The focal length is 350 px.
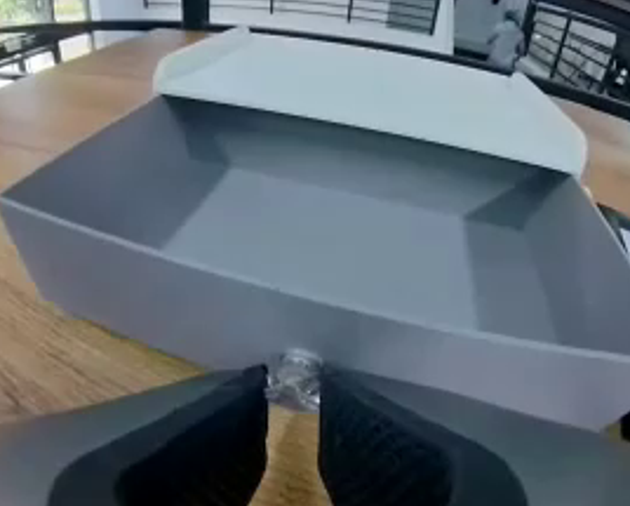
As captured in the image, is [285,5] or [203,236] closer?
[203,236]

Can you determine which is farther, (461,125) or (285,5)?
(285,5)

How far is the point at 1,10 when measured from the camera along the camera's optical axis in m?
3.303

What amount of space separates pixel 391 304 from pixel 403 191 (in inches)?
3.37

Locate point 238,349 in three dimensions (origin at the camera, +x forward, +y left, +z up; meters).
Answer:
(0.125, 0.027, -0.035)

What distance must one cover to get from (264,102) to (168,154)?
0.067 m

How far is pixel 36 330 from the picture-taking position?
0.450 feet

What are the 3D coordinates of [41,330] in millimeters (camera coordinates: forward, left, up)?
(137, 124, -39)

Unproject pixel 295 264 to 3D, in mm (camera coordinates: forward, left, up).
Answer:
(173, 10, -6)

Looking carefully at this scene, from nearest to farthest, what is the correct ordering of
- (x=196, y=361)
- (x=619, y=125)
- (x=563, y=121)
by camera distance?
(x=196, y=361)
(x=563, y=121)
(x=619, y=125)

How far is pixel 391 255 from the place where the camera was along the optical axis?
18.4 centimetres

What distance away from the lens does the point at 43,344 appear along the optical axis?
0.133 metres

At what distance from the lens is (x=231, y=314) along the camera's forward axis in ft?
0.379

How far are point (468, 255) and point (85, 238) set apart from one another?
0.593ft

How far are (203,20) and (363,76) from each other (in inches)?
27.76

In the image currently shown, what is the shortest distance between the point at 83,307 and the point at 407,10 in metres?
5.825

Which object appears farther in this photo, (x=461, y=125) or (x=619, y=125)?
(x=619, y=125)

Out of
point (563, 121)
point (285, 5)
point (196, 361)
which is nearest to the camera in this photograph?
point (196, 361)

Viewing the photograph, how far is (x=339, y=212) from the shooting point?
8.18 inches

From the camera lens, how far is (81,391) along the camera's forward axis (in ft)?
0.406

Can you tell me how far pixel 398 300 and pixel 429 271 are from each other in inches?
1.02

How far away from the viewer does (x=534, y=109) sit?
201 mm

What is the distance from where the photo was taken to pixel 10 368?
0.122m
